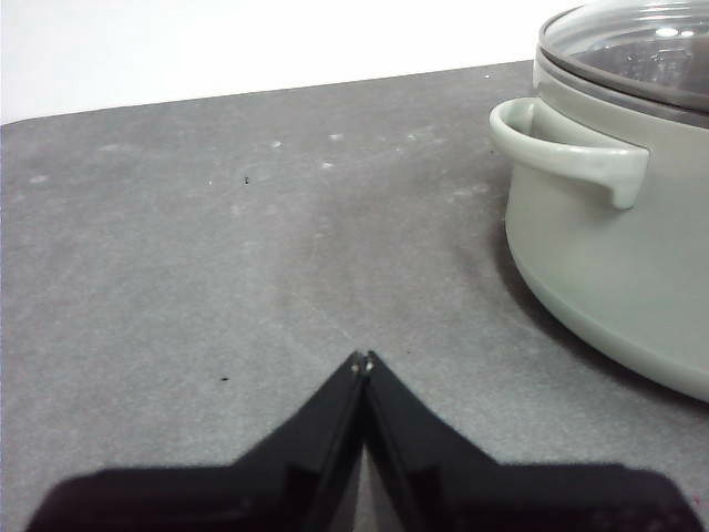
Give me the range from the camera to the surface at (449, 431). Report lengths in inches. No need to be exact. 4 inches
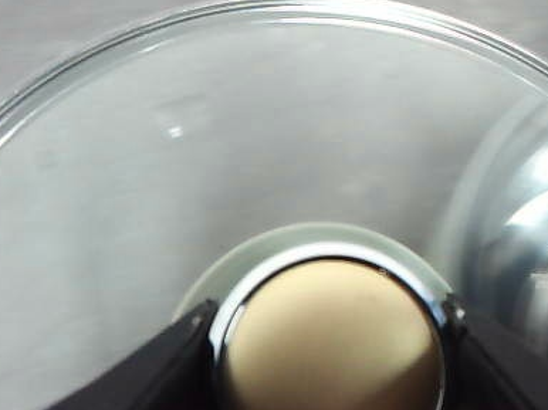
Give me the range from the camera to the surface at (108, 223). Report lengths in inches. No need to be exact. 17 inches
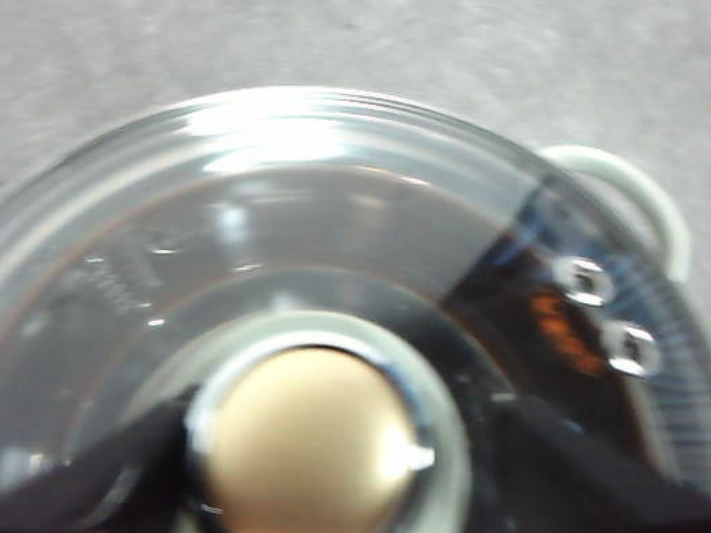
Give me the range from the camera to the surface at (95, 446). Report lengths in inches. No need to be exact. 4 inches
